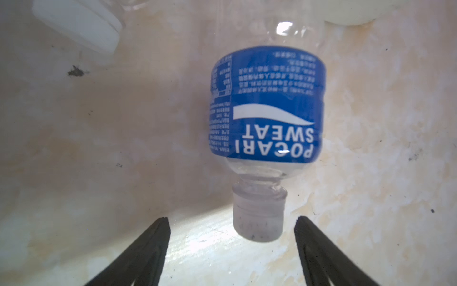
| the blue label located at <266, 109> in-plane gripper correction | 0.015 metres to the right and 0.068 metres up. |
